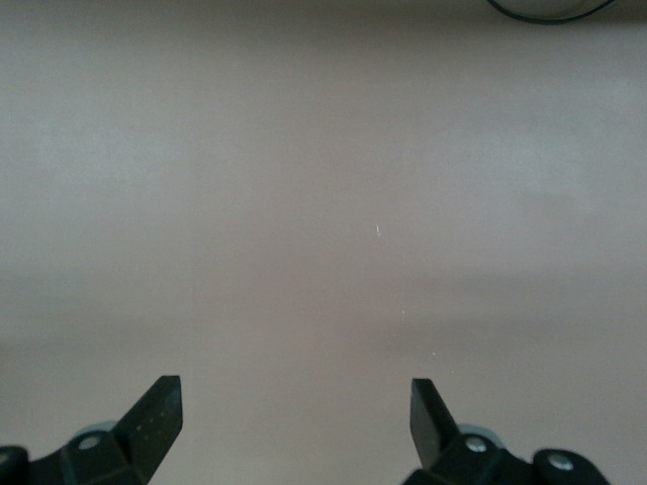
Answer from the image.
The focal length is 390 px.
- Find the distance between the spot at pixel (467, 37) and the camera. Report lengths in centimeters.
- That's 53.8 cm.
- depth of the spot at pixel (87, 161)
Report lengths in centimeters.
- It's 52.7 cm away.
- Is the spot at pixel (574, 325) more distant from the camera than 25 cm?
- Yes
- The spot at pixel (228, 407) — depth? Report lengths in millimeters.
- Approximately 567 mm.
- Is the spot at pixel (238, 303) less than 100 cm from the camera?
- Yes
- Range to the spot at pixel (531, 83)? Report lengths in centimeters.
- Maybe 54.8 cm.
